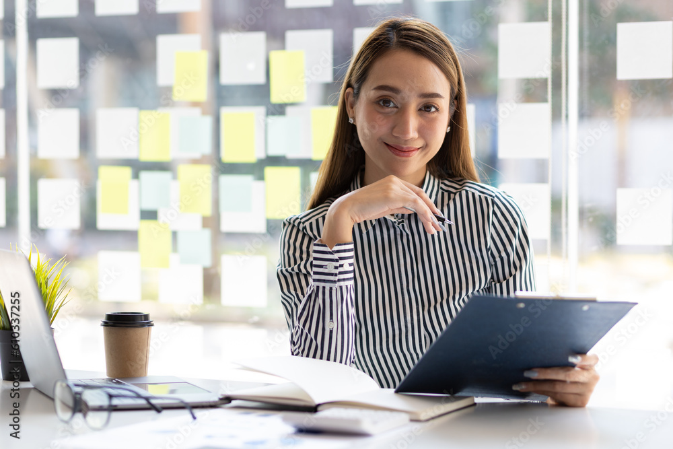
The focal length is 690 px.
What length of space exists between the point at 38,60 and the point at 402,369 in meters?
3.11

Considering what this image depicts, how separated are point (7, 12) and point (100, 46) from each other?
0.62 meters

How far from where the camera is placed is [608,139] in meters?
3.10

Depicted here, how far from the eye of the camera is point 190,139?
3.65 metres

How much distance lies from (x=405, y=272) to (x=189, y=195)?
2123 mm

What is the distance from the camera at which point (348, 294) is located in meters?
1.63

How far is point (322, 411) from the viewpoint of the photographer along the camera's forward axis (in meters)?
1.01

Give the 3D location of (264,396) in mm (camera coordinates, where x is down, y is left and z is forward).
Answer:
(272, 113, 1099)

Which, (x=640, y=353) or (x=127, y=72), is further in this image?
(x=127, y=72)

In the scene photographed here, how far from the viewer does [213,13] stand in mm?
3592

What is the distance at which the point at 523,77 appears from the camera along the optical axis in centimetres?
322

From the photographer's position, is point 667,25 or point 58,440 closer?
point 58,440

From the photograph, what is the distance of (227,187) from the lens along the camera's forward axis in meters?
3.60

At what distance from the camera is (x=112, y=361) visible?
141 cm

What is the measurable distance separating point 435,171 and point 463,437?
1098mm

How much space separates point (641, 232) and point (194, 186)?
2.19m

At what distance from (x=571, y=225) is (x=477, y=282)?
1601 millimetres

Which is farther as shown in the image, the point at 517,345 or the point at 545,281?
the point at 545,281

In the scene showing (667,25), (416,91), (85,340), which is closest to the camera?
(416,91)

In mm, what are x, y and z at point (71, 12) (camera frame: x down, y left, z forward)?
(-1165, 1455, 3812)

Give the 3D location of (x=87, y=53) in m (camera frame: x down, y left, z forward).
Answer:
(-0.94, 1.37, 3.80)

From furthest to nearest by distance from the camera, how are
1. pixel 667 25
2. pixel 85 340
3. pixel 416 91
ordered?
pixel 85 340
pixel 667 25
pixel 416 91

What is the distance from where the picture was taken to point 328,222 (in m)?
1.62
